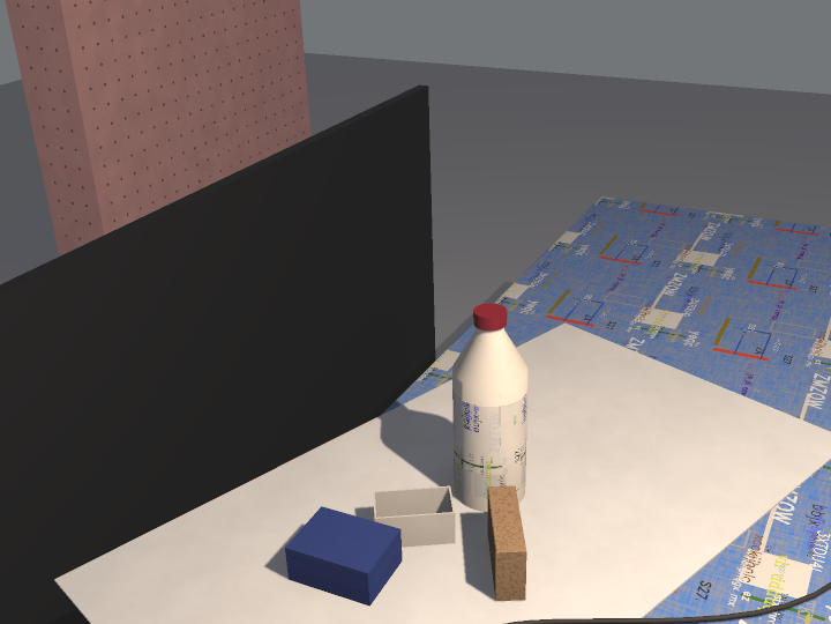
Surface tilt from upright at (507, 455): 0 deg
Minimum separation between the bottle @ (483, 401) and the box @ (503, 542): 30 millimetres
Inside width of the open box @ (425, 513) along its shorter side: 37 millimetres
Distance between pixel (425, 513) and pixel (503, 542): 129 millimetres
